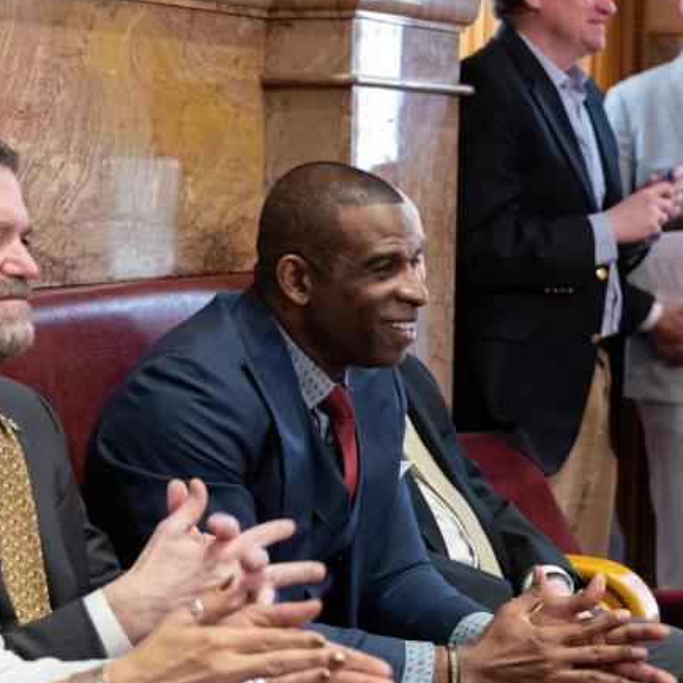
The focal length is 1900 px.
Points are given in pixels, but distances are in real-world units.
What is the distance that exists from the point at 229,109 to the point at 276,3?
0.24 meters

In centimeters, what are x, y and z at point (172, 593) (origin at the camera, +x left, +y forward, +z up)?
(20, 222, -29)

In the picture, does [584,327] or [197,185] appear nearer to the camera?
[197,185]

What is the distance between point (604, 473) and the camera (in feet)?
15.0

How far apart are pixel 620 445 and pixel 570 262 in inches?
48.7

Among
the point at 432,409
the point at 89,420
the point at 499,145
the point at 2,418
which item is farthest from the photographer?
the point at 499,145

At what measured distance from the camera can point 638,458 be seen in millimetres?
5281

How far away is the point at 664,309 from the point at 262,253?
6.32ft

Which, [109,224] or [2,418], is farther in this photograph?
[109,224]

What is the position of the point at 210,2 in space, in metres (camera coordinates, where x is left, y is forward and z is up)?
(0.24, 3.48, 0.62)

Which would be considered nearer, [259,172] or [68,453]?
[68,453]

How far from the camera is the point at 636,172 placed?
4.83m

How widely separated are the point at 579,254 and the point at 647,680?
5.81 ft

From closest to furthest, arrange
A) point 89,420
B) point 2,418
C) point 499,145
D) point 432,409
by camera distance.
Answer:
point 2,418 → point 89,420 → point 432,409 → point 499,145

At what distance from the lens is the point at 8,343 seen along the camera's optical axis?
7.60ft

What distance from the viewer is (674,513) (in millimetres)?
4788

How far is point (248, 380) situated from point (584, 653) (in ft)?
2.05

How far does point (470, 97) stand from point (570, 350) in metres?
0.61

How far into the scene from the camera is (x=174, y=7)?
3.41m

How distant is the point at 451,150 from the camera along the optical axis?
156 inches

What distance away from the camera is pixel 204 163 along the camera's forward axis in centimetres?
352

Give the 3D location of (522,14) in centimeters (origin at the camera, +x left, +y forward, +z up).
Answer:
(-42, 442, 76)

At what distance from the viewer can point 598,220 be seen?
421 centimetres
